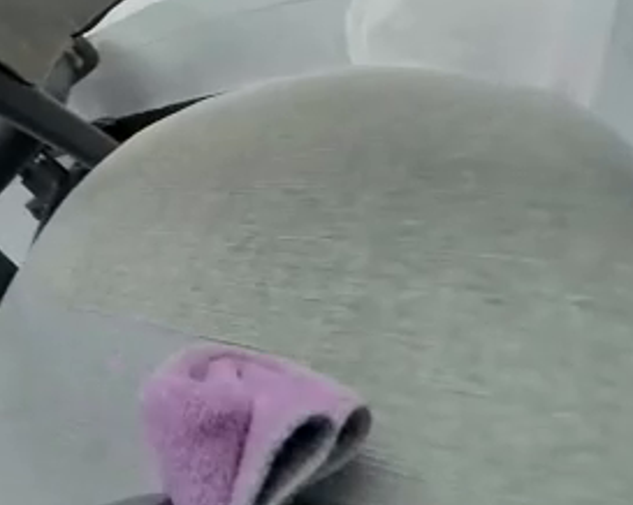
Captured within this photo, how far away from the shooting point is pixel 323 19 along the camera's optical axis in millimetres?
759

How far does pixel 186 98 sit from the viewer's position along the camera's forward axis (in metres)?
0.95

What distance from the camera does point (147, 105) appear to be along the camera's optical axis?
97.9cm

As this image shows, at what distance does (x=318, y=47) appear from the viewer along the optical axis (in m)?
0.81

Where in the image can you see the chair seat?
[450, 302]

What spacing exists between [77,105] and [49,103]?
1.00 meters

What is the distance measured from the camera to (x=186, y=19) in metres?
0.78

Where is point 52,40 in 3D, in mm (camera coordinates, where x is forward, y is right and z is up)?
(230, -207, 195)

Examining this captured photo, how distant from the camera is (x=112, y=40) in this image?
0.82m

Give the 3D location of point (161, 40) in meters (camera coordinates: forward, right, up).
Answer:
(0.825, -0.374, 0.580)

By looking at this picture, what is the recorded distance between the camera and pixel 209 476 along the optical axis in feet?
0.25

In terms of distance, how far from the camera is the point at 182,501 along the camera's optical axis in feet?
0.24

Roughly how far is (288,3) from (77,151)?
0.67 m
